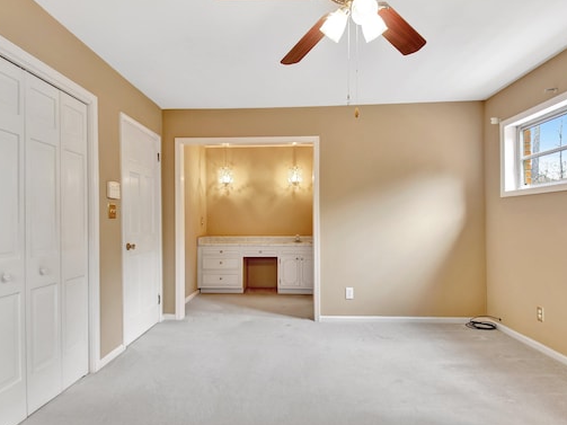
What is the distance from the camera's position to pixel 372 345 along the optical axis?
117 inches

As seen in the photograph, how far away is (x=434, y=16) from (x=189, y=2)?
1.59 meters

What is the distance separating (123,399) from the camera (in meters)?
2.03

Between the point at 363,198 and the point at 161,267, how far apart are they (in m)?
2.55

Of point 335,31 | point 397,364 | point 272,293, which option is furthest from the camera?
point 272,293

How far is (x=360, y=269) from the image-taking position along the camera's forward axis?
12.1 ft

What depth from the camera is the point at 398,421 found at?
6.06 feet

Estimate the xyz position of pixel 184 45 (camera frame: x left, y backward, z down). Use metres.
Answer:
(0.77, -2.40, -1.28)

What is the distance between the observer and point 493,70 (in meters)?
2.91

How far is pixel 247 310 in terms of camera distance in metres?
4.11

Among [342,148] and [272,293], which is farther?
[272,293]

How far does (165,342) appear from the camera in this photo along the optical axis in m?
3.01

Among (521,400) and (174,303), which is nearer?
(521,400)

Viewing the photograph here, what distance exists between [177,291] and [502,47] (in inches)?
155

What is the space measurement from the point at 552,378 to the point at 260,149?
4657 mm

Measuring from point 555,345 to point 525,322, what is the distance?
0.34 m

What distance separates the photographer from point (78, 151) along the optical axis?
230cm

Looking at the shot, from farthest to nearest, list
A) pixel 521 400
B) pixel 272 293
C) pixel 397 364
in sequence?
pixel 272 293 > pixel 397 364 > pixel 521 400

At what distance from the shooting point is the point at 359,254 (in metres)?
3.70

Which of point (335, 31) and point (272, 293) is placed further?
point (272, 293)

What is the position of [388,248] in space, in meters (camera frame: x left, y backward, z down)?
(-1.22, -3.69, 0.43)

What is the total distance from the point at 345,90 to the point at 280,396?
9.40ft

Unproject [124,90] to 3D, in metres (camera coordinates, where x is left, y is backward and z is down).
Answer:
(1.51, -2.93, -1.15)
